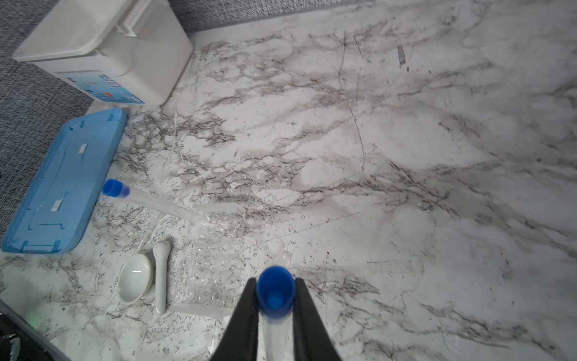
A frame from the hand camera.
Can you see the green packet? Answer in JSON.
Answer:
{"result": false}
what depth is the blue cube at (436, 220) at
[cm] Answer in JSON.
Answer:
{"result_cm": null}
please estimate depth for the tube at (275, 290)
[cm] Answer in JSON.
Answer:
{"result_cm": 8.6}
